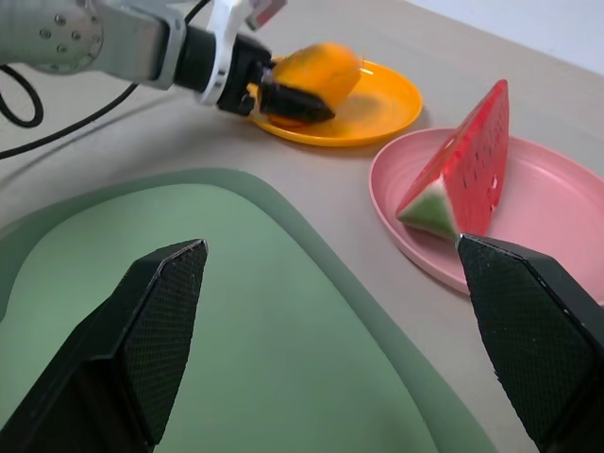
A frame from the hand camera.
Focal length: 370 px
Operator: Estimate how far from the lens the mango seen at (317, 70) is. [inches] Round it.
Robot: About 13 inches
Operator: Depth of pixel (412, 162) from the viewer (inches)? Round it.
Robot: About 13 inches
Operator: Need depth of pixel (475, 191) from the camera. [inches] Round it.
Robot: About 9 inches
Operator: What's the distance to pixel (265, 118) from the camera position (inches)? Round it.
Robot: About 14 inches
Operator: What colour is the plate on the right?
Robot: pink
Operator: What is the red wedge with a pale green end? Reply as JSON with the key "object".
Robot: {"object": "watermelon slice"}
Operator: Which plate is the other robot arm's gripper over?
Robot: the orange one
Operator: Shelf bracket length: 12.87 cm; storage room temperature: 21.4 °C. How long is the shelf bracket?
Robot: The shelf bracket is 12.87 cm long.
